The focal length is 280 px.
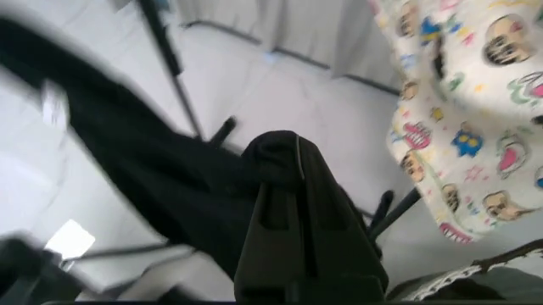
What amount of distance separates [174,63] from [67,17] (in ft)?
4.938

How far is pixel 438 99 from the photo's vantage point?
40.3 centimetres

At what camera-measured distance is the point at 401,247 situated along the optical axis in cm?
95.8

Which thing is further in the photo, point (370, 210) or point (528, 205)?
point (370, 210)

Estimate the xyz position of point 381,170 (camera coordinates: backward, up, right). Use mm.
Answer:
(-1092, -70, 446)

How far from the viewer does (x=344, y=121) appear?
121.7cm

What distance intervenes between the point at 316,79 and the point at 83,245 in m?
1.200

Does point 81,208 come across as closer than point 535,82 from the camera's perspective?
No

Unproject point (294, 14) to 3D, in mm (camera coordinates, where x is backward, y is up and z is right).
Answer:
(-1283, 648, 121)

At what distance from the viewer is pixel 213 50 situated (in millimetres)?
1496

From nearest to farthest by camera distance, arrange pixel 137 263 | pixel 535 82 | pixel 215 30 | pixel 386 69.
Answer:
pixel 535 82 < pixel 137 263 < pixel 386 69 < pixel 215 30

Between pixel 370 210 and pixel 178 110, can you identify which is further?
pixel 178 110

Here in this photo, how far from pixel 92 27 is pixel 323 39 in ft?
4.541

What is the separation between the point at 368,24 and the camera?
1.131 meters

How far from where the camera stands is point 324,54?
1.335 m

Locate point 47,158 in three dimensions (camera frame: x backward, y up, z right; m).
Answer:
(-1.199, -0.022, -0.976)

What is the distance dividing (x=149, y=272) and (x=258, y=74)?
101.5 cm

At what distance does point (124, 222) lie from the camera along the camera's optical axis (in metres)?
1.028

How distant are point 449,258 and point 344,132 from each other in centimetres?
59.5

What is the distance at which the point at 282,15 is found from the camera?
1.310 meters

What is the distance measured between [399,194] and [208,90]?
3.188 feet

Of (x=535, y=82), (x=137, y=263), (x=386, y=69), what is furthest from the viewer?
(x=386, y=69)

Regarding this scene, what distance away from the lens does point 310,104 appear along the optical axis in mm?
1274
